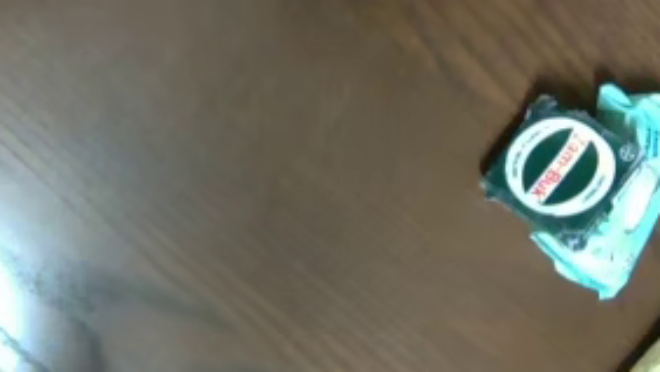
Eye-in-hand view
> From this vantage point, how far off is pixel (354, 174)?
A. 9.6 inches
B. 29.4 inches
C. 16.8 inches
C
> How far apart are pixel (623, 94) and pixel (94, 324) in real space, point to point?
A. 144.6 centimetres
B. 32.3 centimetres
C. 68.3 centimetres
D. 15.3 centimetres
B
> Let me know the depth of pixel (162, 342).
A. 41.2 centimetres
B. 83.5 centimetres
A
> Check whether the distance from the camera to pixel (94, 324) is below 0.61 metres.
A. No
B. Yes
B
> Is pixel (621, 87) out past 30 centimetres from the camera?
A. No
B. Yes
B
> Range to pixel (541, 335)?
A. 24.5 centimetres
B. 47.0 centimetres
B
